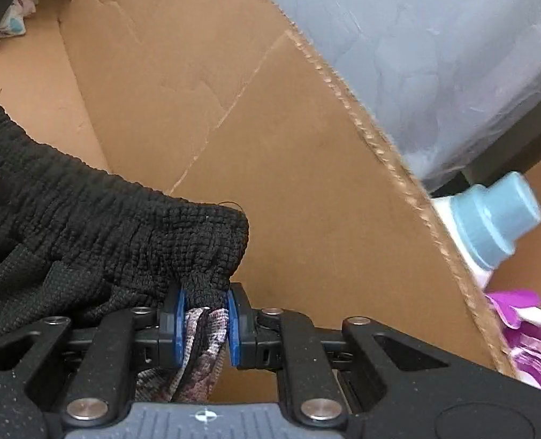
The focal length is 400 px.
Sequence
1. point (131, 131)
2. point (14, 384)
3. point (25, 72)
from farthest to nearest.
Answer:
point (25, 72) → point (131, 131) → point (14, 384)

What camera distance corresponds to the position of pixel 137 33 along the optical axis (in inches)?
10.07

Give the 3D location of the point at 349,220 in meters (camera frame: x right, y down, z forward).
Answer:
(0.032, 0.000, 0.160)

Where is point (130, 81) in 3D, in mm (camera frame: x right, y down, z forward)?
(-101, -102, 269)

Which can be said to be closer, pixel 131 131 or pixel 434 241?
pixel 434 241

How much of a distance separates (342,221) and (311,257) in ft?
0.08

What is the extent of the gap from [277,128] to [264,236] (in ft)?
0.17

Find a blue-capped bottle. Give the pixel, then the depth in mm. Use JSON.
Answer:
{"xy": [490, 223], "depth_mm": 205}

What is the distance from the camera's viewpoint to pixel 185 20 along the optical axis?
215 millimetres

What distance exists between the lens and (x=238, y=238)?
14.7 centimetres

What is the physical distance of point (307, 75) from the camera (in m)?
0.17

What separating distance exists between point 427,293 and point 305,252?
0.06m

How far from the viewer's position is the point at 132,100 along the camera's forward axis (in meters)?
0.27

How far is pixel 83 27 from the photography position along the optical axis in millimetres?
324

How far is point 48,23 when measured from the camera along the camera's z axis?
1.217ft

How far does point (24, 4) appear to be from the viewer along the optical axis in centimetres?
34.3

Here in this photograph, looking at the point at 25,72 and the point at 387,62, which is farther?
the point at 25,72

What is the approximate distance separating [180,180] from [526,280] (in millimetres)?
308
